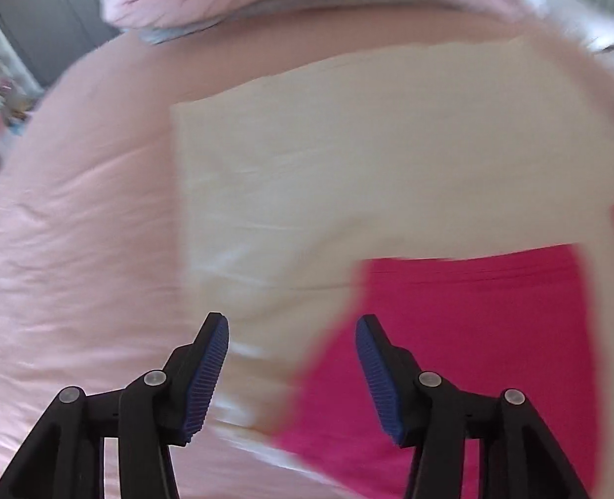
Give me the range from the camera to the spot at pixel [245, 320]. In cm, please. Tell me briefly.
About 22.2 cm.

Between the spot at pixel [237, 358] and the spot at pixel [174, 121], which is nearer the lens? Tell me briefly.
Should be the spot at pixel [237, 358].

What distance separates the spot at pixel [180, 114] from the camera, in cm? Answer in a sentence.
I'd say 37.3 cm.

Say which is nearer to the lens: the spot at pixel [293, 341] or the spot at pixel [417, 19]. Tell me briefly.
Closer: the spot at pixel [293, 341]

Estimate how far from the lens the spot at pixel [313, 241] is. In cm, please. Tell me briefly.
Looks like 24.4 cm.

